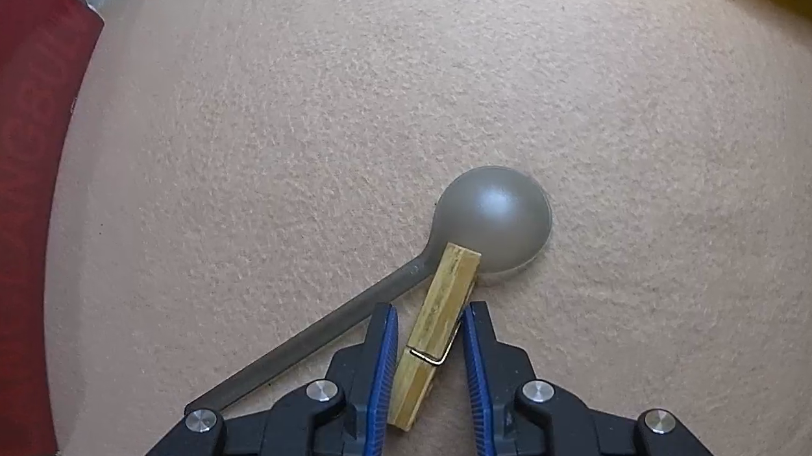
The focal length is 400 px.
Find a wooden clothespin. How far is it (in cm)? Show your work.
Location: (436, 324)
Opposite edges: (412, 329), (450, 345)
Apparent size = √((450 − 412)² + (345 − 329)²) = 41 px
Actual size ≈ 1.2 cm
Depth = focal length × actual size ÷ apparent size = 400 × 1.2 ÷ 41 = 11.7 cm
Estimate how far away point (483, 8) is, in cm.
15.8
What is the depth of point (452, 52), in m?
0.153
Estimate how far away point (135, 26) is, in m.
0.195
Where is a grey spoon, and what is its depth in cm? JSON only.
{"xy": [494, 210], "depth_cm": 12.9}
